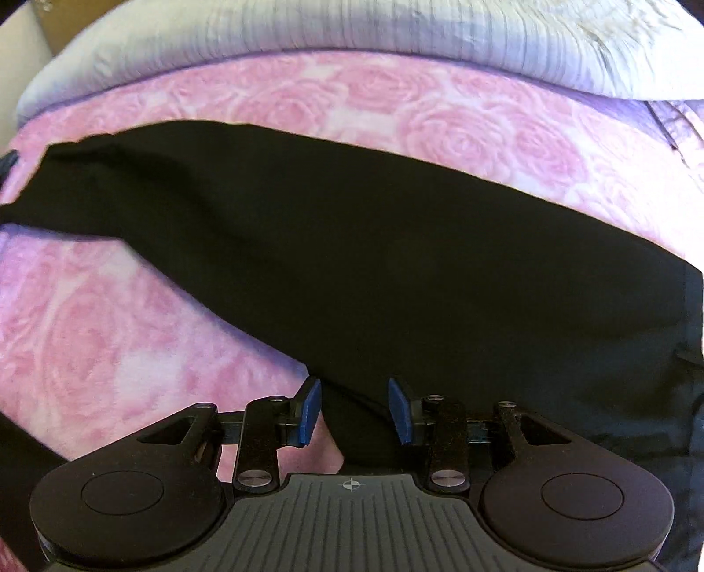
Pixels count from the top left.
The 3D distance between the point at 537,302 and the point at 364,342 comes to 12 centimeters.
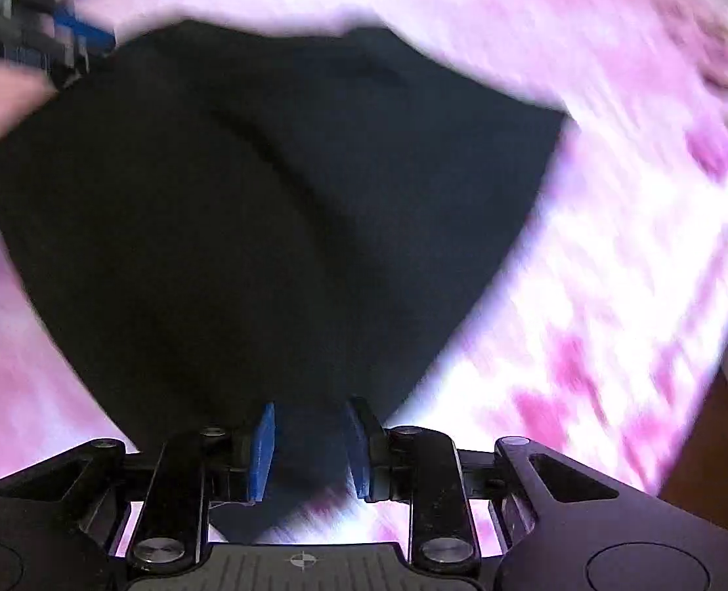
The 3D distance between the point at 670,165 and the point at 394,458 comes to 24 centimeters.
